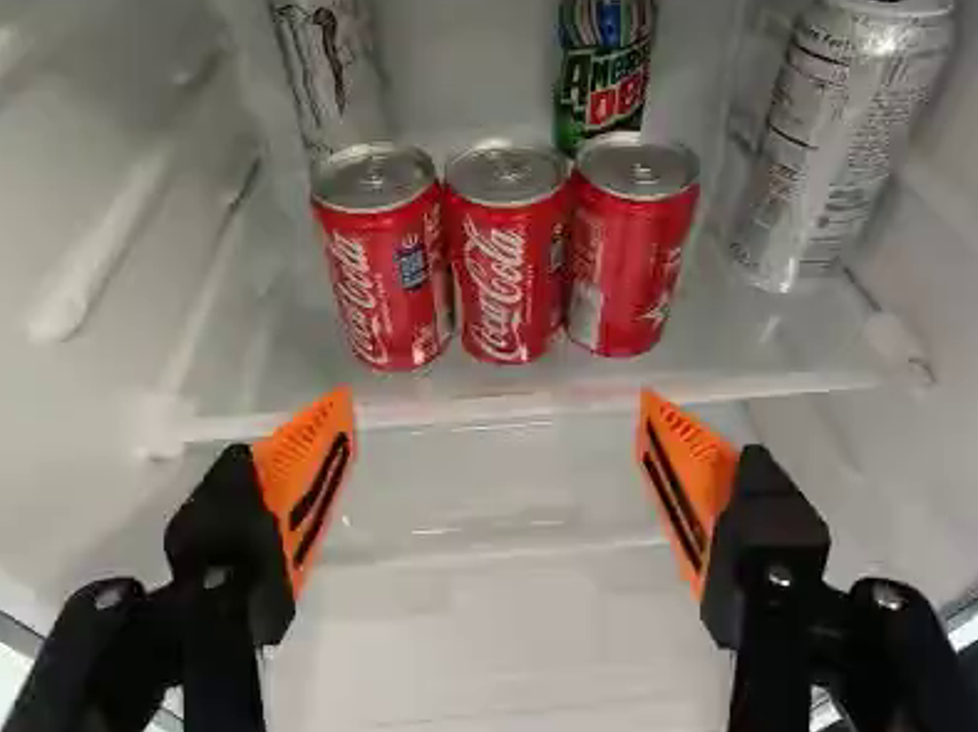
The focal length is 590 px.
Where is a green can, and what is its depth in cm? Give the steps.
Pixel: (606, 11)
Opposite edges: (562, 61), (649, 63)
Span in the image = √((649 - 562)² + (63 - 61)²) = 87 px
Physical span ≈ 5.8 cm
Depth = focal length · physical span / span in the image = 590 · 5.8 / 87 = 39.3 cm
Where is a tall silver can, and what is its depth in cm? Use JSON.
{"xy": [872, 40], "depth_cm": 24.5}
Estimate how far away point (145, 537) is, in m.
0.288
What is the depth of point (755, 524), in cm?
12.3
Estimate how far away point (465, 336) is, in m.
0.306
